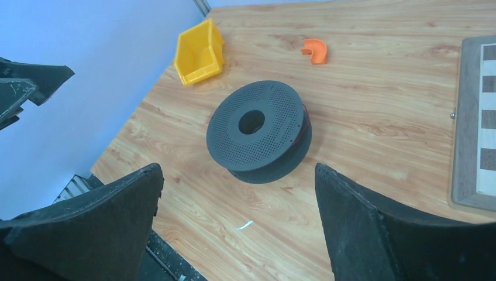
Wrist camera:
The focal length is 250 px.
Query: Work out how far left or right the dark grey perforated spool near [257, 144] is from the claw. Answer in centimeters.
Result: I'd say 2.7 centimeters to the right.
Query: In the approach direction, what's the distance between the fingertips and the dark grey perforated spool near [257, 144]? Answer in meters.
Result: 0.193 meters in the pointing direction.
